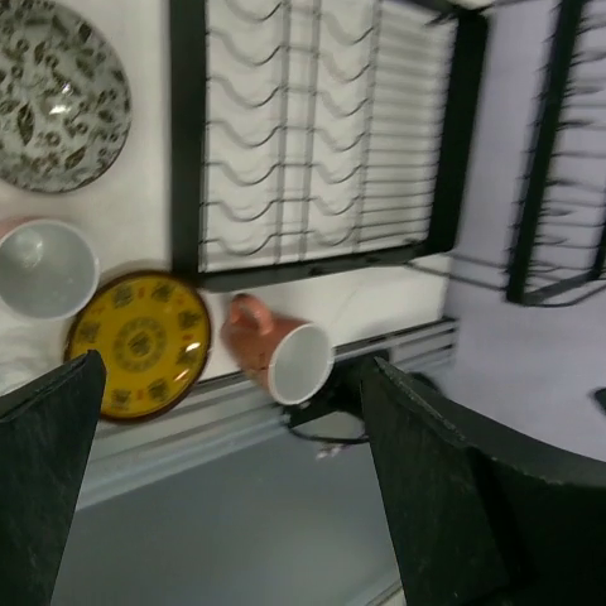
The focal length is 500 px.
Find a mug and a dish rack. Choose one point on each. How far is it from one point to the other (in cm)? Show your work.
Mug: at (273, 344), depth ≈ 45.0 cm
Dish rack: at (323, 112), depth ≈ 51.2 cm
Gap across the image ≈ 24.2 cm
Depth gap = 51.2 − 45.0 = 6.2 cm
Distance = √(gap across the image² + depth gap²) = √(24.2² + 6.2²) = 25.0 cm
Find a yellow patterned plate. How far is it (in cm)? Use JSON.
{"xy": [147, 322], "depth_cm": 46.9}
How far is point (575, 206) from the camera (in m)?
0.684
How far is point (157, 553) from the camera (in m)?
0.555
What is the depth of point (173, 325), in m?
0.488
